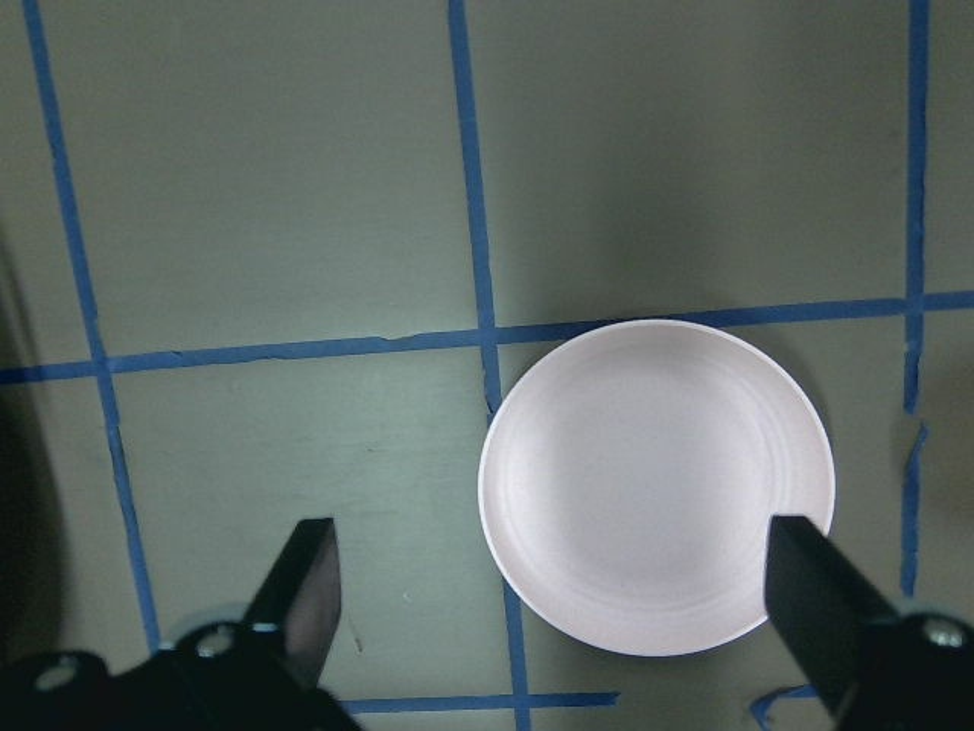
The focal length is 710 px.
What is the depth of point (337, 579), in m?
0.15
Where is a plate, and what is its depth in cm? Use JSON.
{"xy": [644, 453], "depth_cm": 41.9}
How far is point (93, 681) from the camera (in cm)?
9.3
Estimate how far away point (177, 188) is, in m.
0.41
